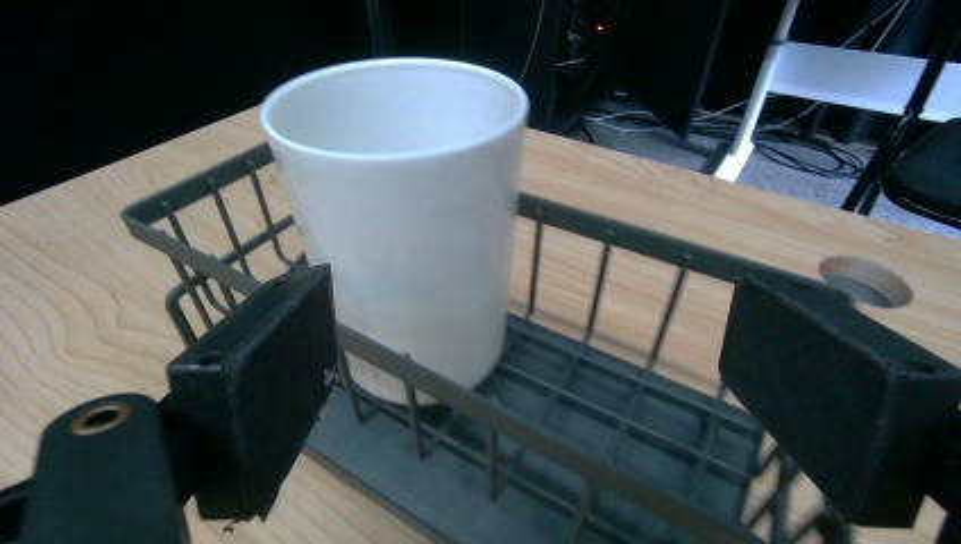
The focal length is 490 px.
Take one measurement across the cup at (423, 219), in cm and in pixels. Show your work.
Real span ≈ 6.1 cm
Endpoints: (292, 206), (511, 229)
Apparent span = √((511 − 292)² + (229 − 206)²) = 220 px
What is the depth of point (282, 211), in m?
0.366
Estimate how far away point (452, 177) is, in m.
0.118
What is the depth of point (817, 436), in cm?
7.1
